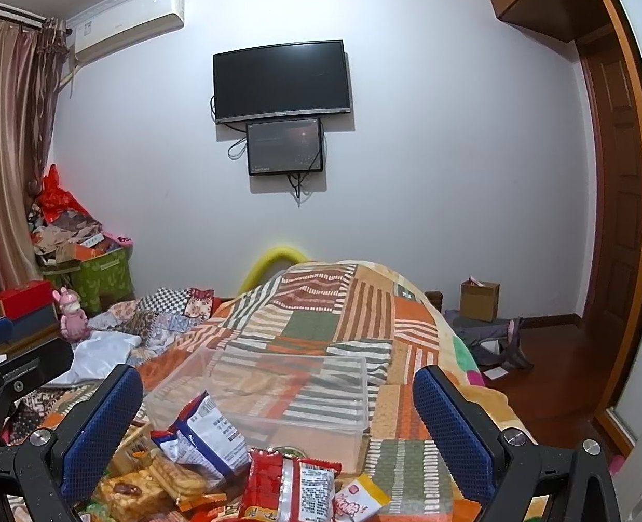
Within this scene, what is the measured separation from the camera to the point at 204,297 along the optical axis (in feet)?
3.943

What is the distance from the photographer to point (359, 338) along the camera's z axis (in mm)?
643

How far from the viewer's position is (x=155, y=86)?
5.211 feet

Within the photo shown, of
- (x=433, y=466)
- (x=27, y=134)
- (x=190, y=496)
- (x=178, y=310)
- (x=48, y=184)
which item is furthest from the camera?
(x=48, y=184)

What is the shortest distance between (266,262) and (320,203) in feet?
1.468

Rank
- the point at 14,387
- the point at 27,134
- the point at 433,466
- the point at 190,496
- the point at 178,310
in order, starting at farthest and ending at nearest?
the point at 27,134, the point at 178,310, the point at 433,466, the point at 190,496, the point at 14,387

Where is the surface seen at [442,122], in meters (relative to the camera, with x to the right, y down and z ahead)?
(0.707, -0.776, 1.609)

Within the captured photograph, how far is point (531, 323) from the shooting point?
6.077 feet

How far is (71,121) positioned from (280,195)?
1.657m

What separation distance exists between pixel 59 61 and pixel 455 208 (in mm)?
2913

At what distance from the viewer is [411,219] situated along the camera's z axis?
5.710ft

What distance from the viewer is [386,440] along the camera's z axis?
35.5cm

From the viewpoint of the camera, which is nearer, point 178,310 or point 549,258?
point 178,310

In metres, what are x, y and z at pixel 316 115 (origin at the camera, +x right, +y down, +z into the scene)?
(-0.006, -0.774, 1.588)

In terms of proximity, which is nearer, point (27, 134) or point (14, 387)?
point (14, 387)

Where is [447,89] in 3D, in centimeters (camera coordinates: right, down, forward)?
(75.3, -98.3, 156.1)

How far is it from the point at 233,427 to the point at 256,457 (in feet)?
0.137

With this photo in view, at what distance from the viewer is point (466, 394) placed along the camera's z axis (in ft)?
1.481

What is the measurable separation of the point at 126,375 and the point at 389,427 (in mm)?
378

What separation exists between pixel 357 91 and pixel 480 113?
0.739 metres

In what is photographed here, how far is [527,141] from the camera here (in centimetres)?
159.7

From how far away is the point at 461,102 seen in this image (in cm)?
157.4

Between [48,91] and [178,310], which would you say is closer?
[178,310]
